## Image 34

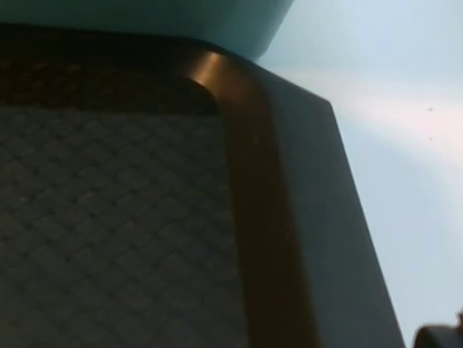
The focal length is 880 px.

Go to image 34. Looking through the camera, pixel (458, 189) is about 0.380 m away.
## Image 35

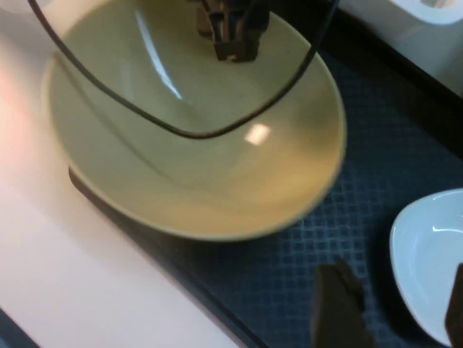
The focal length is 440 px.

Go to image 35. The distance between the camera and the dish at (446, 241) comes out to 0.384 m.
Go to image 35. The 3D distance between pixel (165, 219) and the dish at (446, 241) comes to 0.248 m.
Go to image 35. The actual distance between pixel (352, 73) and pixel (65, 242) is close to 0.317 m.
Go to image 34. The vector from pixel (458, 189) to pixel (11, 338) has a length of 0.198 m.
